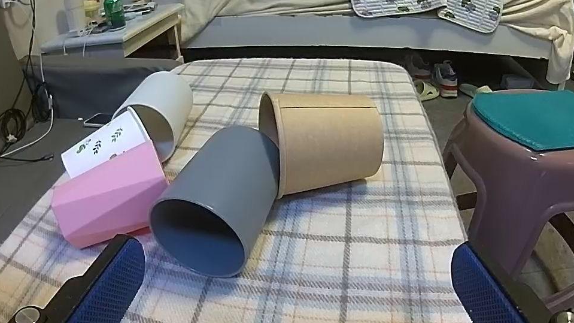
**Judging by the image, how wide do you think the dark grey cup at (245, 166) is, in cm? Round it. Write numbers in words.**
Seven centimetres

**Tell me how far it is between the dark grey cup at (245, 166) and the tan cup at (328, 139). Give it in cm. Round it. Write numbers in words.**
Seven centimetres

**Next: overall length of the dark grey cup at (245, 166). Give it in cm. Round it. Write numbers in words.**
Eleven centimetres

